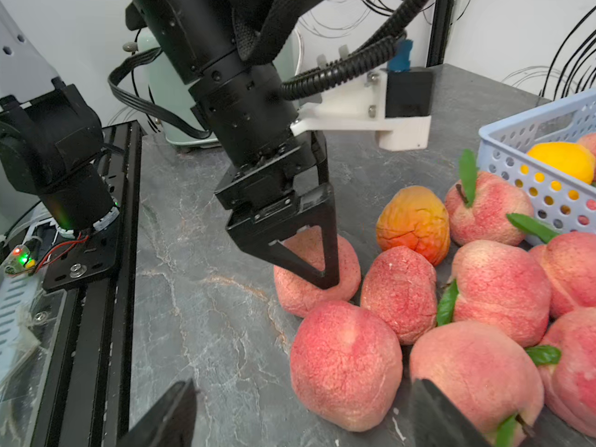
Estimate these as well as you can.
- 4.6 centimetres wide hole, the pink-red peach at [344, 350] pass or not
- No.
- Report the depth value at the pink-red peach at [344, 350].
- 0.181 metres.
